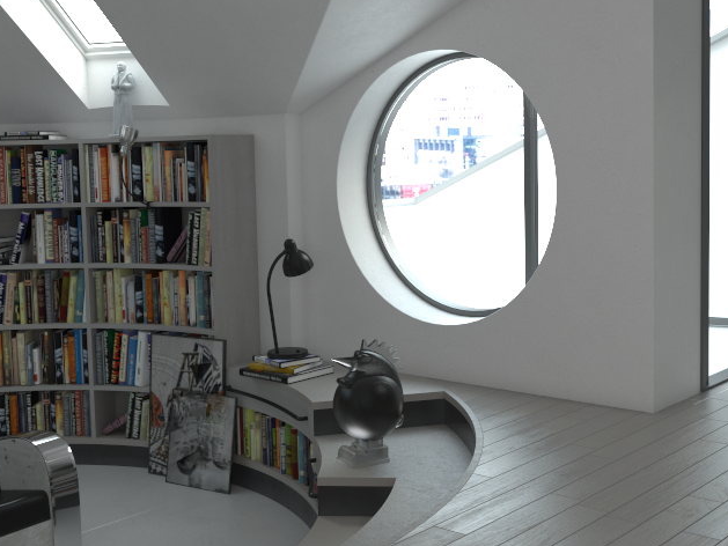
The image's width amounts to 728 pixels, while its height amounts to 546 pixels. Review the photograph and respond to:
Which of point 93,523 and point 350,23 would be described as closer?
point 350,23

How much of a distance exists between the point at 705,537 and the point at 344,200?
10.7ft

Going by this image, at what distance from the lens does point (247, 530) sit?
17.5 ft

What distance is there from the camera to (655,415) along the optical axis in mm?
4716

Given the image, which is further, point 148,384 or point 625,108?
point 148,384

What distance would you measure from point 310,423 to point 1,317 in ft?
7.96

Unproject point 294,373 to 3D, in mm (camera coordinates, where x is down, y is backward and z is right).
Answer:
(544, -5613, -378)

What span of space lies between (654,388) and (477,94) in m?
31.6

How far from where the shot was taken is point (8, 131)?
666cm

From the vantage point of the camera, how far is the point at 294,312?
614 cm

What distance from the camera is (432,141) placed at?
1406 inches

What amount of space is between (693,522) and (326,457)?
6.20ft

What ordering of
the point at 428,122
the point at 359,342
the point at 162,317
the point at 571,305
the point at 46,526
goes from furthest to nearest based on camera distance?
1. the point at 428,122
2. the point at 162,317
3. the point at 359,342
4. the point at 571,305
5. the point at 46,526

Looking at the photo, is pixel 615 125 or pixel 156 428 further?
pixel 156 428

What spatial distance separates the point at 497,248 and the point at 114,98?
64.2 ft

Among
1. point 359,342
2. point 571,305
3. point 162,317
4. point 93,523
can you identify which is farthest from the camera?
point 162,317

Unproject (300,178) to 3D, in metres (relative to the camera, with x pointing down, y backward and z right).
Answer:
(-0.56, -6.11, -0.38)

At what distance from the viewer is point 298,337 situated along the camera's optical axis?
20.3 ft

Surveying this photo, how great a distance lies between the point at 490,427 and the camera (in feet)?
15.0

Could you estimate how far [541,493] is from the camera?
12.1ft

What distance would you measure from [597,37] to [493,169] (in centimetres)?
2066

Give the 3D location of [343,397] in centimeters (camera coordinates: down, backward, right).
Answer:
(55, -460, -9)

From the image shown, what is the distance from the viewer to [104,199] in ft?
20.8
